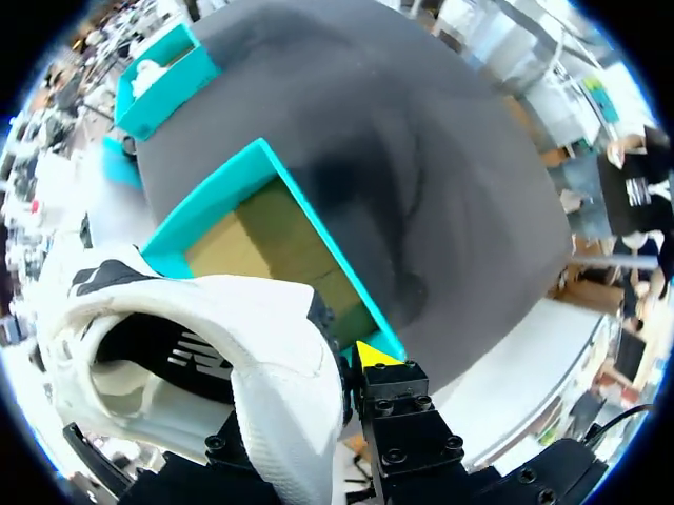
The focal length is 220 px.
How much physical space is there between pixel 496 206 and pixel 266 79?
62.5 centimetres

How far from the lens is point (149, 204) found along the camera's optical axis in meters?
0.417

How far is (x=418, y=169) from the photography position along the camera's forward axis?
0.401 m

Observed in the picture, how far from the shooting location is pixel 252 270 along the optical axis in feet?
1.341

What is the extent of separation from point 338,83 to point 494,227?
481 mm

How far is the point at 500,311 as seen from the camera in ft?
1.336

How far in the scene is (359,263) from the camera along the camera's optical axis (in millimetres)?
410

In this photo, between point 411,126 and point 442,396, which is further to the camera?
point 442,396

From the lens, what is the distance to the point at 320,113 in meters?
0.401

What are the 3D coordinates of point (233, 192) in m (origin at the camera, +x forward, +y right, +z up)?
(0.348, -0.178, 0.115)

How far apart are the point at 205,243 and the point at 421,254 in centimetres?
43.7

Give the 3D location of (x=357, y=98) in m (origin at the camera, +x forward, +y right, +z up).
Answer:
(0.398, 0.049, 0.351)

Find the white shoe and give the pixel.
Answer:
(210, 348)

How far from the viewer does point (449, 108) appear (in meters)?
0.392

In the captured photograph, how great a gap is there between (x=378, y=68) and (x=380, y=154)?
0.851 ft

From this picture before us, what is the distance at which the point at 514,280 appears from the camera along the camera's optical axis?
0.403 m

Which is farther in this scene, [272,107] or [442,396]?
[442,396]
